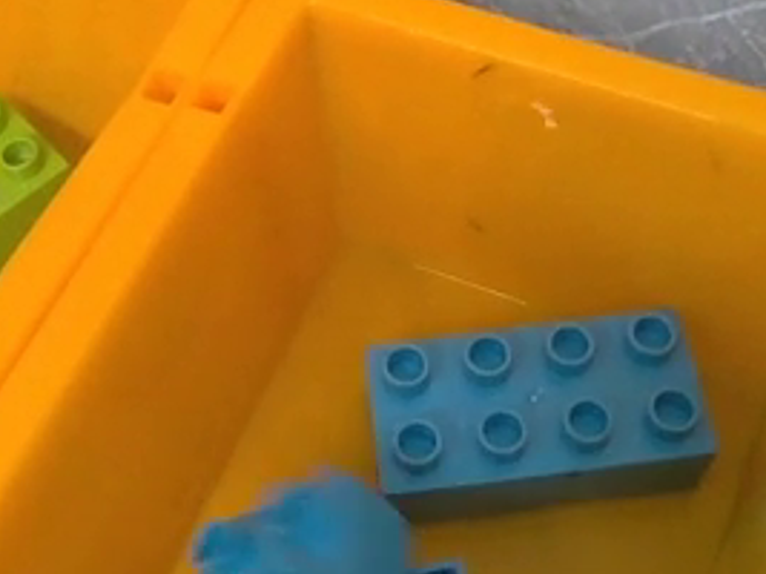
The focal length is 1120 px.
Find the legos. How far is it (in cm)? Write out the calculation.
Pixel: (537, 414)
Edge pixels: (376, 435), (701, 395)
Size in pixels = sqrt((701 - 376)^2 + (435 - 395)^2) = 327 px
Real size ≈ 6.1 cm
Distance = focal length * real size / size in pixels = 1120 * 6.1 / 327 = 20.9 cm
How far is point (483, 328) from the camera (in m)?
0.24
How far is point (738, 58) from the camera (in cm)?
28.2
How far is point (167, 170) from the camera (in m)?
0.18
